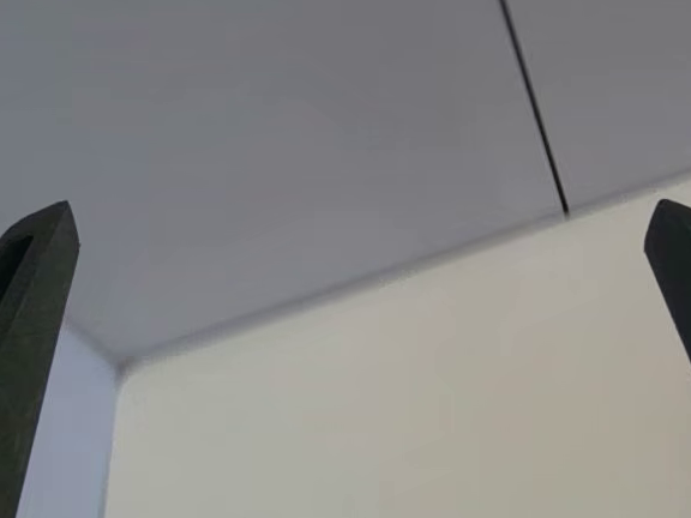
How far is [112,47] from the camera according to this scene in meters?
0.45

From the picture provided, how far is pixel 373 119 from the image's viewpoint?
1.662 feet

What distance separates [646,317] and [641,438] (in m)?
0.09

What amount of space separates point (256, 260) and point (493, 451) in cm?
22.4

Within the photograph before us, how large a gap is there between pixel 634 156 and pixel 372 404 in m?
0.26

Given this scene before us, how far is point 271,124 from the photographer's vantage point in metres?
0.50

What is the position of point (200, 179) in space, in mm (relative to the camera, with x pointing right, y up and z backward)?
(-100, 55, -529)

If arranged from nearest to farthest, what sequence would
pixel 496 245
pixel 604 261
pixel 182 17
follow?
pixel 182 17
pixel 604 261
pixel 496 245

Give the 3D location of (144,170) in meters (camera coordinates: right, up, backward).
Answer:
(-0.136, 0.060, -0.519)

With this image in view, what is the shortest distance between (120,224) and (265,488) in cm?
21.8

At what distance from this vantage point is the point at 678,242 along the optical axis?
0.11 meters

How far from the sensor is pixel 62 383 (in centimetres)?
59.4

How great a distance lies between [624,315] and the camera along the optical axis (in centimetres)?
52.9

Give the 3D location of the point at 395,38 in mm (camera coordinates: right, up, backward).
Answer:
(29, 132, -464)

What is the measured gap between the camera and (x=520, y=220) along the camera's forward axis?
0.59m

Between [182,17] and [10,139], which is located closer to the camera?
[182,17]

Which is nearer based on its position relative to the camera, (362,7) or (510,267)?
(362,7)

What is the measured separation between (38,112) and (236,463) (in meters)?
0.29

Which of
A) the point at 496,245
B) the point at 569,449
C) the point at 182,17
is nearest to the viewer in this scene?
the point at 182,17

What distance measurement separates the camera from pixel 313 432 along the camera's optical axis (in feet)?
1.86

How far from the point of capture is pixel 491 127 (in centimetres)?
52.2

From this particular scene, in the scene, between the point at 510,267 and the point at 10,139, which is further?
the point at 510,267

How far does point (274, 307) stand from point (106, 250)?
14.5 cm
